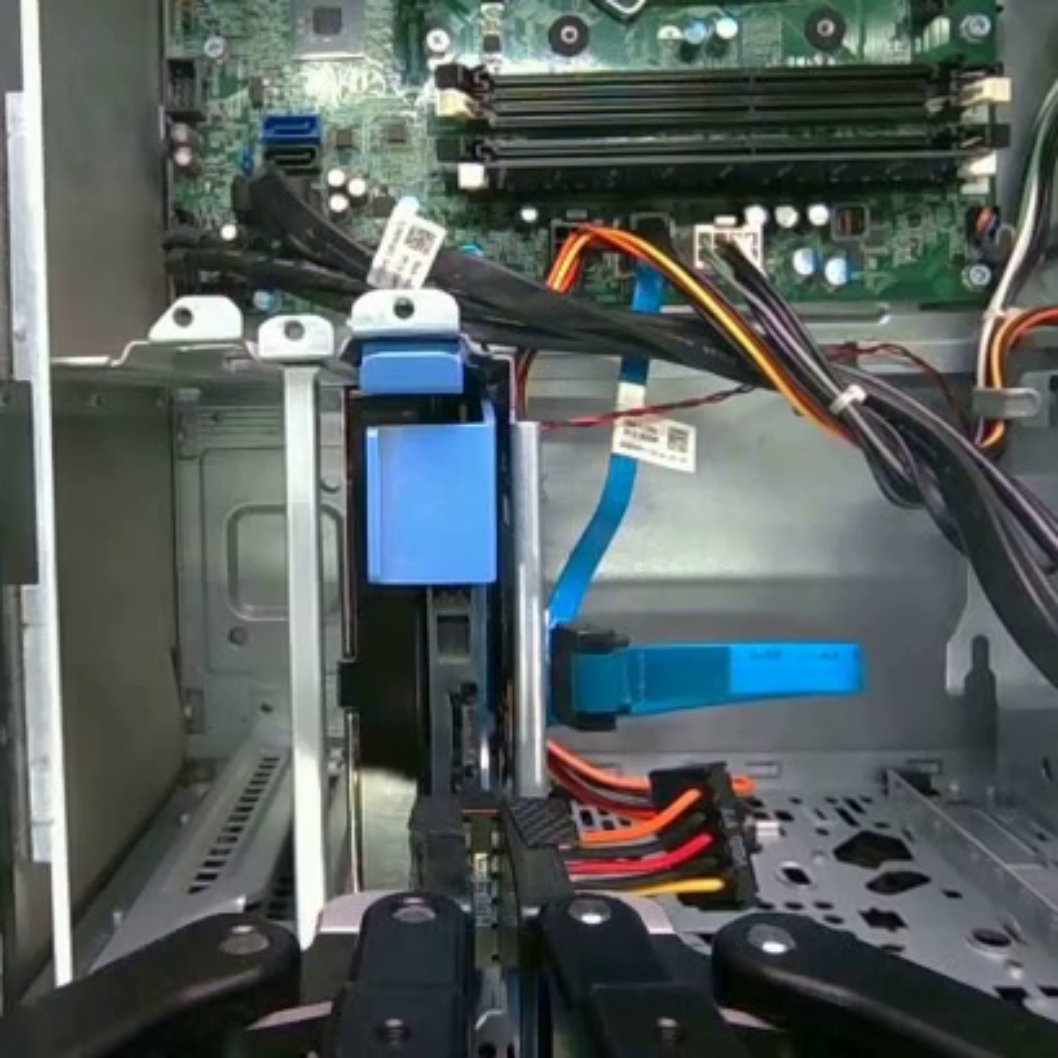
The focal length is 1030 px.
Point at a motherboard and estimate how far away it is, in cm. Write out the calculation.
Location: (518, 24)
Edge pixels: (169, 59), (997, 59)
Apparent size = 997 - 169 = 828 px
Real size ≈ 24.3 cm
Distance = focal length × real size / apparent size = 1030 × 24.3 / 828 = 30.2 cm
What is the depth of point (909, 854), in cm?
27.3
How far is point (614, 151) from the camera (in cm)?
29.3
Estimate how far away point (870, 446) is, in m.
0.246
